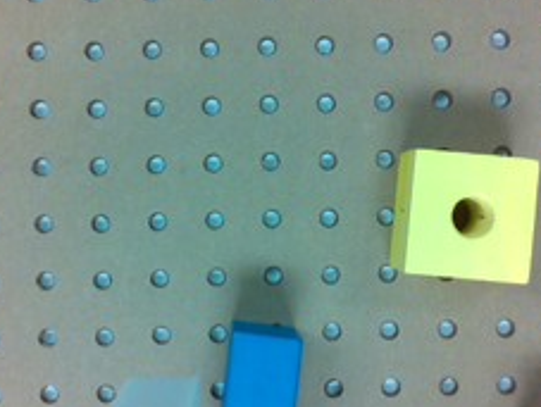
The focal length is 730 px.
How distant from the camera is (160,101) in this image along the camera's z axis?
0.320 meters

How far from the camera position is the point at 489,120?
327 millimetres

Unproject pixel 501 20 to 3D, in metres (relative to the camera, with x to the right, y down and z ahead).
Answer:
(0.100, -0.080, 0.326)

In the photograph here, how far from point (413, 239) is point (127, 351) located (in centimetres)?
13.3

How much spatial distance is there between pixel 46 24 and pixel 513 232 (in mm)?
215

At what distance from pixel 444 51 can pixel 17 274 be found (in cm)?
21.2

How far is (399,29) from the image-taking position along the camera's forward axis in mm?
324

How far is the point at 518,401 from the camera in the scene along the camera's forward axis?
0.329 m

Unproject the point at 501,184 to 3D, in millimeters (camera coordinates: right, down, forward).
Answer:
(91, -8, 296)

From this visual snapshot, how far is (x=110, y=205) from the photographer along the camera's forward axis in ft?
1.049

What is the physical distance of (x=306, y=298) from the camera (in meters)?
0.324

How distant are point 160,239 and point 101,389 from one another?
7.2 centimetres

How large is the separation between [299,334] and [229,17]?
14.3cm

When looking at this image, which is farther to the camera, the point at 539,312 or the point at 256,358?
the point at 539,312

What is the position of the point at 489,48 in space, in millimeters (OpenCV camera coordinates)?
(95, -67, 326)

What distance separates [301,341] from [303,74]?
11.6 cm

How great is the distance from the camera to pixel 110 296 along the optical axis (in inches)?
12.62

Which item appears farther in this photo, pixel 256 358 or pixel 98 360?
pixel 98 360

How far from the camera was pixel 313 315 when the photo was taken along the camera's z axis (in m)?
0.324

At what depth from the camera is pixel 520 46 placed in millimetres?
327

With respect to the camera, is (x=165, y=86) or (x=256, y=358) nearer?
(x=256, y=358)
